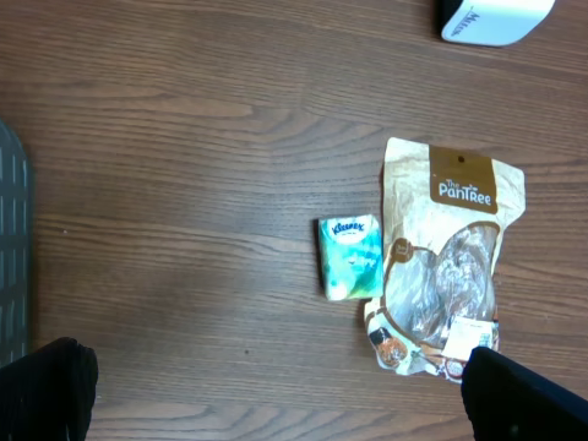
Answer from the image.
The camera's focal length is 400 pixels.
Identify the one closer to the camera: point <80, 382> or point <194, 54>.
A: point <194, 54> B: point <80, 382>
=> B: point <80, 382>
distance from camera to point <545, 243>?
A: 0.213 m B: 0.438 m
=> B: 0.438 m
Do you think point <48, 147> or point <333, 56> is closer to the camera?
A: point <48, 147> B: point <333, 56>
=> A: point <48, 147>
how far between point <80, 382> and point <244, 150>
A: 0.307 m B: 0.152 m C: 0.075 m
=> A: 0.307 m
